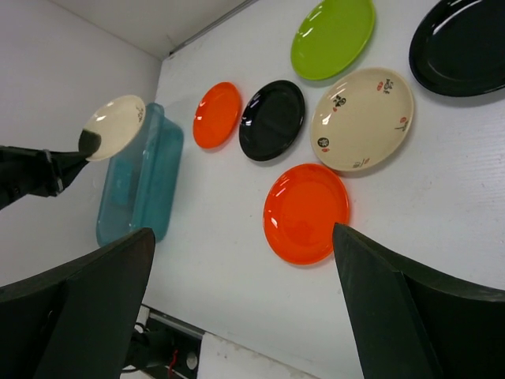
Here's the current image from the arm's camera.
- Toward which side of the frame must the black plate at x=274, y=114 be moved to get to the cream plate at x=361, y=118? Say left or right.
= right
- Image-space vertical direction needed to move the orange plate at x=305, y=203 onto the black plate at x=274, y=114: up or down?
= up
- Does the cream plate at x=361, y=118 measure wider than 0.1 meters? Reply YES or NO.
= YES
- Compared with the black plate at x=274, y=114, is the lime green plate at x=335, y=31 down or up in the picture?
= up
